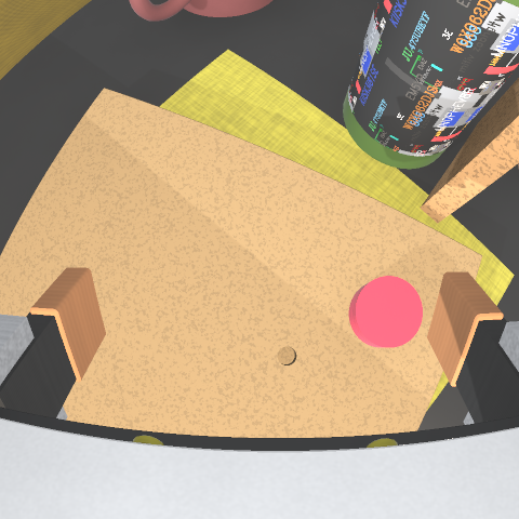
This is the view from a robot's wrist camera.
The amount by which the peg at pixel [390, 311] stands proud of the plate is 12 millimeters.
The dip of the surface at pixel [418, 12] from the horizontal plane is 90°.
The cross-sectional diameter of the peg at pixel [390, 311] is 29 millimeters.
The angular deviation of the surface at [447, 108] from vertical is 0°.
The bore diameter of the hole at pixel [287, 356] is 8 millimeters.
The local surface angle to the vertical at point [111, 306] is 90°.
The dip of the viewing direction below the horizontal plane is 78°.
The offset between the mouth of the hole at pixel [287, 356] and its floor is 9 millimeters.
